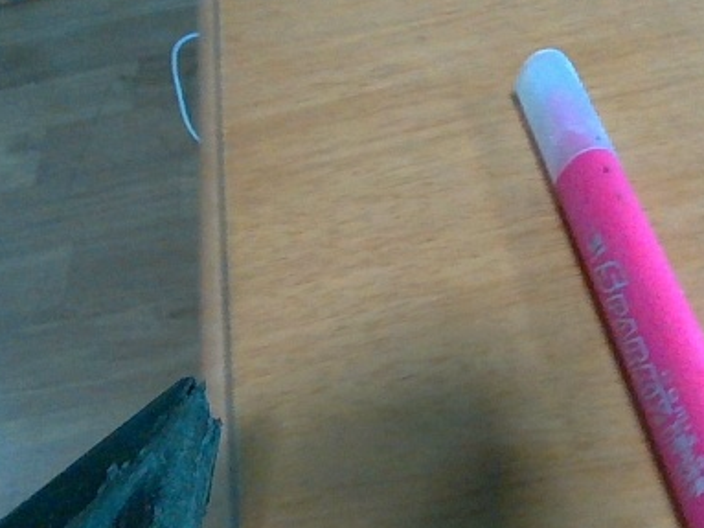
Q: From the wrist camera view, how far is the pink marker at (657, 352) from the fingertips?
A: 4.6cm.
